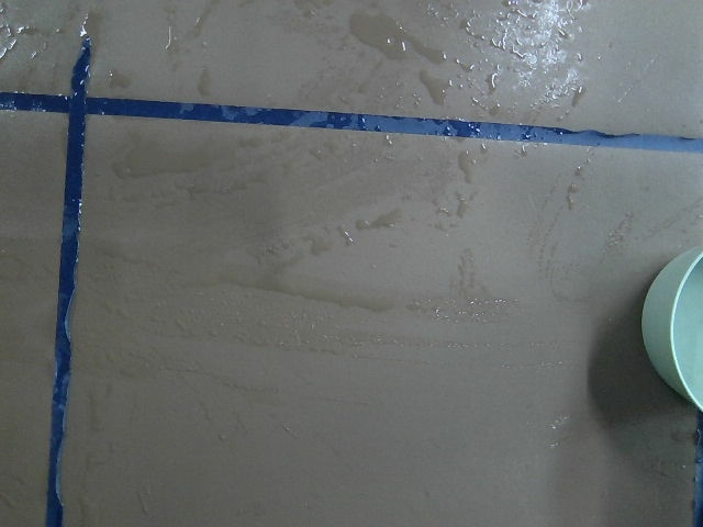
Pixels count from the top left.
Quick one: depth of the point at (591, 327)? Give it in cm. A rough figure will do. 32 centimeters
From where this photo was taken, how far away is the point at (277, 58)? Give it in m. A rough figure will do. 0.31 meters
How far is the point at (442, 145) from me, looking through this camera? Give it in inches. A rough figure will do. 12 inches
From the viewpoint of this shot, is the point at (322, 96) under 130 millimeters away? No
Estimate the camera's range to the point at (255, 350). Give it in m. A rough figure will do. 0.31 meters
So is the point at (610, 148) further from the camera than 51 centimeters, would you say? No
